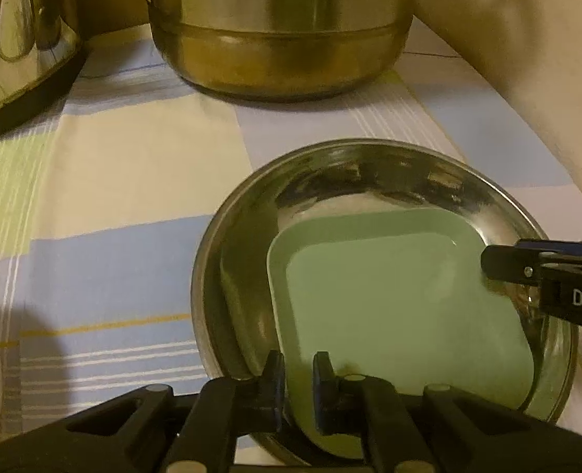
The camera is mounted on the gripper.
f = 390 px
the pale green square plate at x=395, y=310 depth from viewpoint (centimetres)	21
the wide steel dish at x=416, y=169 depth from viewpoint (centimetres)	25
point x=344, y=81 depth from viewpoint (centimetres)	32
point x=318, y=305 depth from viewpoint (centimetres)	21
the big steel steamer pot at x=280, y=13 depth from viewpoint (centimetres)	25
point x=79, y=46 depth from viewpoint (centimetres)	35
